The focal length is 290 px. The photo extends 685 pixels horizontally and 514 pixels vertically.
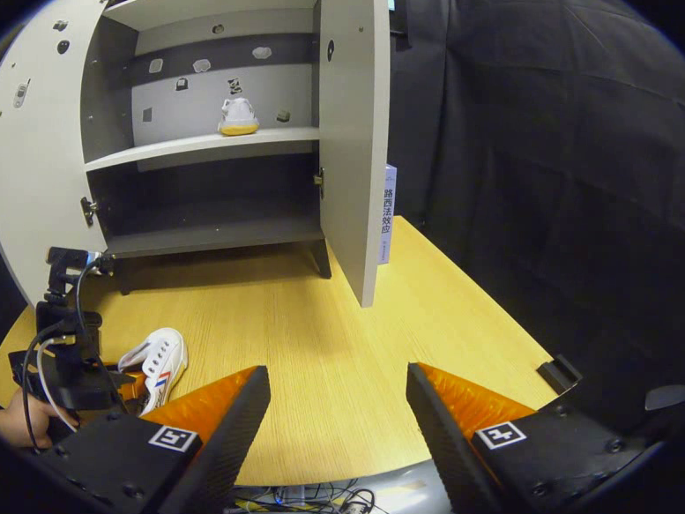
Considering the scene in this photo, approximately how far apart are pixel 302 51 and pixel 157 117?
17.15 inches

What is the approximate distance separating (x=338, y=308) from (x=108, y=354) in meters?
0.45

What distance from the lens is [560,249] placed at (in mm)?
646

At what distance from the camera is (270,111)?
0.62 m

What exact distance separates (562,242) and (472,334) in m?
0.49

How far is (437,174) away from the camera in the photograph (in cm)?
107.8

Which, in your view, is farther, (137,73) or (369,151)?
(137,73)

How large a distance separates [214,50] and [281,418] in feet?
2.94

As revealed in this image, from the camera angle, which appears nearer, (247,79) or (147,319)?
(147,319)

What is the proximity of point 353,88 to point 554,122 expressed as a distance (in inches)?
28.35

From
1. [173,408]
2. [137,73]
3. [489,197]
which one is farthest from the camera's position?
[489,197]

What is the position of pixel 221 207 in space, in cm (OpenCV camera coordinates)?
(-29.9, -13.7, 64.2)

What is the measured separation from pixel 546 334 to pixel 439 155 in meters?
0.88

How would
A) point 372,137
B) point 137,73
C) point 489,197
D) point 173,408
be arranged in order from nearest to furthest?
point 173,408 < point 372,137 < point 137,73 < point 489,197

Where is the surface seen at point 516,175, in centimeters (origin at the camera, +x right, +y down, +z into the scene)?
(56.2, -29.1, 74.6)

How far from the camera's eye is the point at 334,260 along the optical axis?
662 mm

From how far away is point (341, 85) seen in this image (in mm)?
282

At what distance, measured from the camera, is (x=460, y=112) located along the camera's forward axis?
2.883ft

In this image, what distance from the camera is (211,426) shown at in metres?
0.08

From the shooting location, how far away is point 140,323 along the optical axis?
430mm

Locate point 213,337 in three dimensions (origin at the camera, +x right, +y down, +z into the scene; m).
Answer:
(-0.218, 0.158, 0.428)

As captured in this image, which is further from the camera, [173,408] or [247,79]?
[247,79]

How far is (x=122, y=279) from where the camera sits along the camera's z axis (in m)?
0.48
